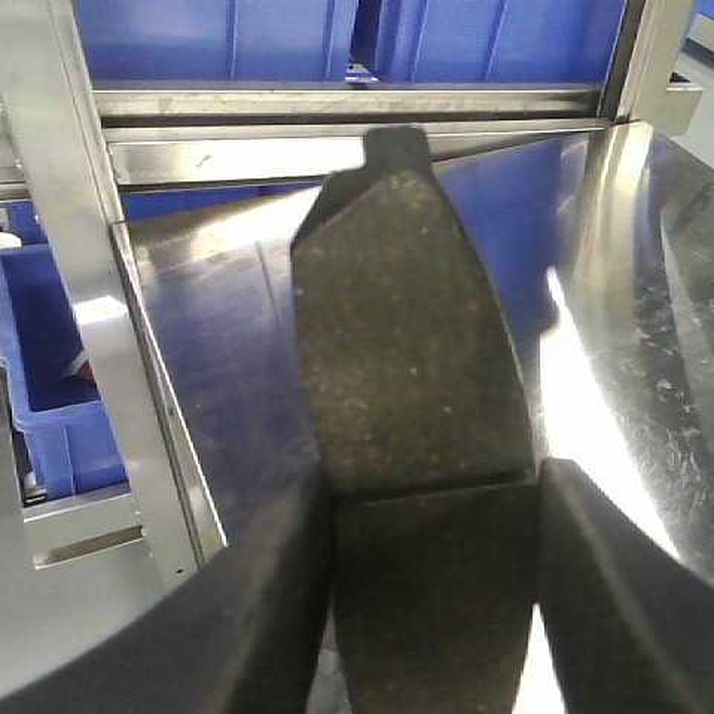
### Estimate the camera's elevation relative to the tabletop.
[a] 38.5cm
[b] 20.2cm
a

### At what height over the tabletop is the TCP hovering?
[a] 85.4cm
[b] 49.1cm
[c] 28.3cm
c

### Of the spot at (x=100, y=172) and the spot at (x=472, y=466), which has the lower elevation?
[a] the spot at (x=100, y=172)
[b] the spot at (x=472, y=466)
a

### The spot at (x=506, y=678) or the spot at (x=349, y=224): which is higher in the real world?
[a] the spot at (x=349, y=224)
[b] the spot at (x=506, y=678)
a

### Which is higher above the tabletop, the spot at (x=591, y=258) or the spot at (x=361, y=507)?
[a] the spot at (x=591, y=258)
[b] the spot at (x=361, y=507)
b

